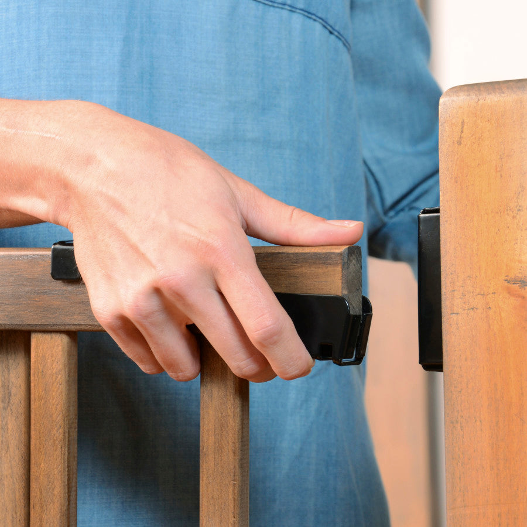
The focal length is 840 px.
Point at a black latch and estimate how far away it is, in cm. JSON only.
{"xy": [304, 311], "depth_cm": 41.2}
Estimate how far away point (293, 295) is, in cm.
41.4
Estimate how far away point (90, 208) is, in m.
0.435
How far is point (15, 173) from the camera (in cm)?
45.8
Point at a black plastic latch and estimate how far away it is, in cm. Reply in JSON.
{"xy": [429, 290], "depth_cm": 39.6}
